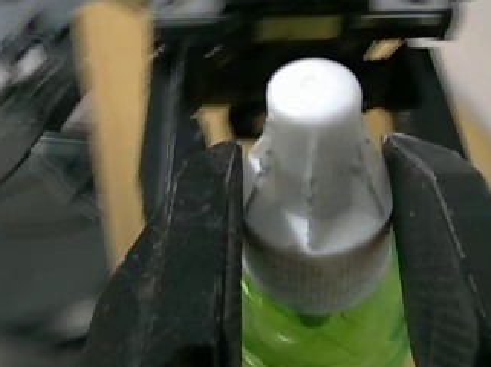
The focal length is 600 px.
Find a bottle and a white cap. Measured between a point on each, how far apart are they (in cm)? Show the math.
Bottle: at (326, 344), depth ≈ 10.3 cm
White cap: at (315, 179), depth ≈ 8.6 cm
Difference across the image ≈ 3.1 cm
Depth difference = 10.3 − 8.6 = 1.7 cm
Distance = √(difference across the image² + depth difference²) = √(3.1² + 1.7²) = 3.5 cm
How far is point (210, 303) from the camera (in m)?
0.061
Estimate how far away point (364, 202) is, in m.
0.089
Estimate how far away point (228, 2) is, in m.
0.150
